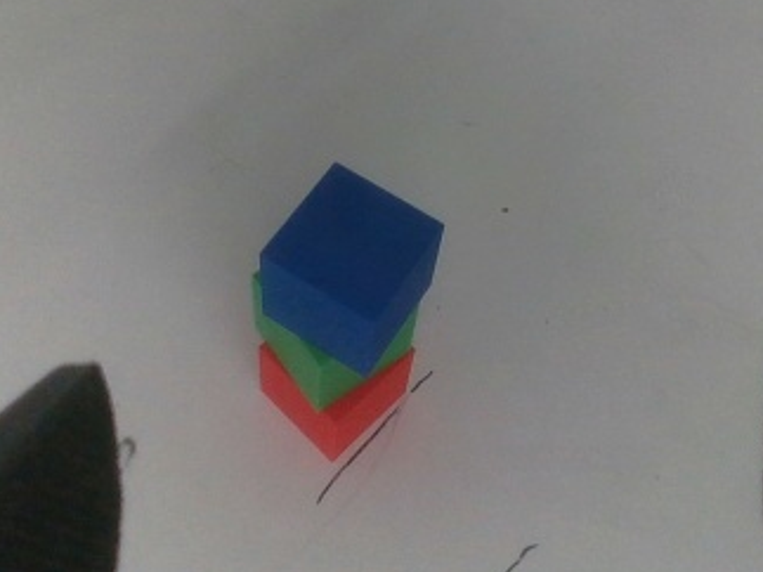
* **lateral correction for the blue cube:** Left.
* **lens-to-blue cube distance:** 39.4 centimetres.
